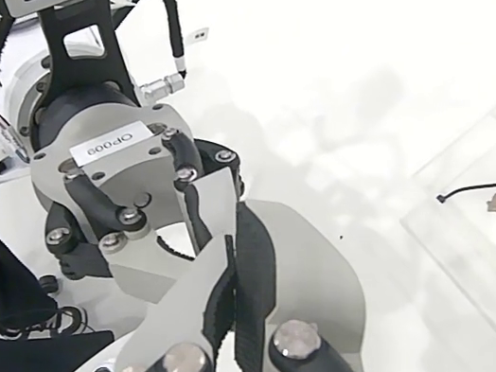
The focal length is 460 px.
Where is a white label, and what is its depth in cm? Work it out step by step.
Location: (129, 134)
Edge pixels: (72, 158), (147, 128)
Span in the image = √((147 − 72)² + (158 − 128)²) = 81 px
Physical span ≈ 3.4 cm
Distance = focal length × physical span / span in the image = 460 × 3.4 / 81 = 19.3 cm
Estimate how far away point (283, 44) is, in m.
0.368
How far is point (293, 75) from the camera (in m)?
0.355
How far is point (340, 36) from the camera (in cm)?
34.2
